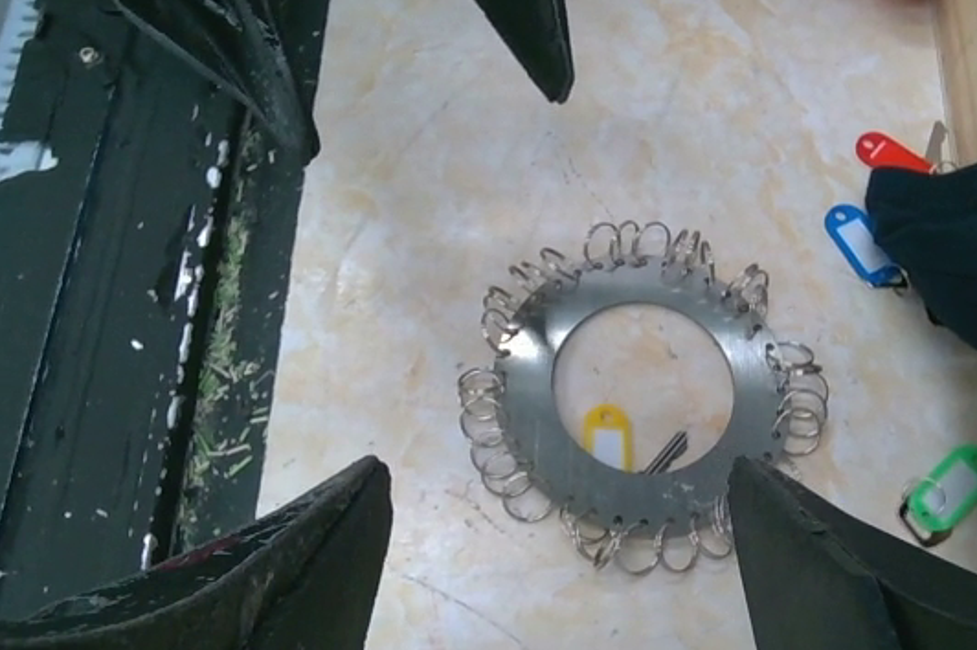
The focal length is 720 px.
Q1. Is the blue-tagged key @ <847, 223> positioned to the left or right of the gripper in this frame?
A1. right

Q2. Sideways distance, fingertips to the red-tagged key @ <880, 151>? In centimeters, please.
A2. 16.8cm to the right

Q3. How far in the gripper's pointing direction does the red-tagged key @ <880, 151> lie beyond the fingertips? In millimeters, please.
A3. approximately 266mm

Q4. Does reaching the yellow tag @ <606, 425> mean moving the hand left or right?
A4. right

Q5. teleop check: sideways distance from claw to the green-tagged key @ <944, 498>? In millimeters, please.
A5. 170mm to the right

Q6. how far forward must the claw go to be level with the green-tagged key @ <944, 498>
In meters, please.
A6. approximately 0.087m

